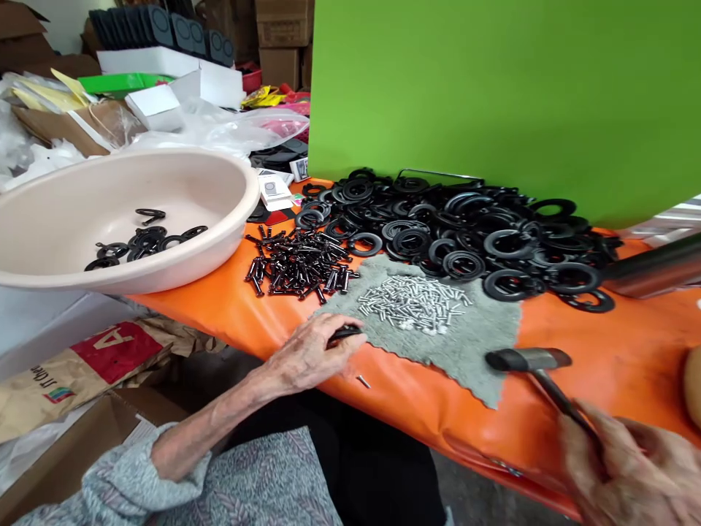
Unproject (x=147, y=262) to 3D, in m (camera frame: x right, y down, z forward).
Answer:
(-0.203, 0.000, 0.184)

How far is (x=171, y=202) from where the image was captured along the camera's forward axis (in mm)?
416

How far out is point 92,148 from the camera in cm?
38.2

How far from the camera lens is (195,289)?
31.5cm

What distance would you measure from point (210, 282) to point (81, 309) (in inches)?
21.43

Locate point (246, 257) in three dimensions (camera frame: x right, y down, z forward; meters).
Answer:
(-0.181, -0.014, 0.376)

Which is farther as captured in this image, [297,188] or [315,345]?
[297,188]

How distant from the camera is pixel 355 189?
504mm

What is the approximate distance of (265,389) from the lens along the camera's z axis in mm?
186

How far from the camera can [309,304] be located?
0.346 meters

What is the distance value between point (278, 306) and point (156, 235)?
0.993 feet

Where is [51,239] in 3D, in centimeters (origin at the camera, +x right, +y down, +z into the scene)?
(-55.6, -6.0, 28.4)

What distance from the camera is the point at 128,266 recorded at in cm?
17.6

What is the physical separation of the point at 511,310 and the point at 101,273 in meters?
0.511

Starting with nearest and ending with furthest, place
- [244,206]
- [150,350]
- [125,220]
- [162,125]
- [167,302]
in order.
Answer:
[244,206], [167,302], [125,220], [162,125], [150,350]

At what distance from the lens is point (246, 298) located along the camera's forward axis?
32.7 cm

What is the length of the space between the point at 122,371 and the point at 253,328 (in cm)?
50.2

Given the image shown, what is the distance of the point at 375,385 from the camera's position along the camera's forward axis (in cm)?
28.6

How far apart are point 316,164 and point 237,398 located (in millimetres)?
582

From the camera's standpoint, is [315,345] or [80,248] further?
[80,248]

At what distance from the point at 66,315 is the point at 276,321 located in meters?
0.661

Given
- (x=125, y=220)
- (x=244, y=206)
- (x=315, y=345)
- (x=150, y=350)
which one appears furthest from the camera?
(x=150, y=350)

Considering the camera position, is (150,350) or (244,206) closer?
(244,206)
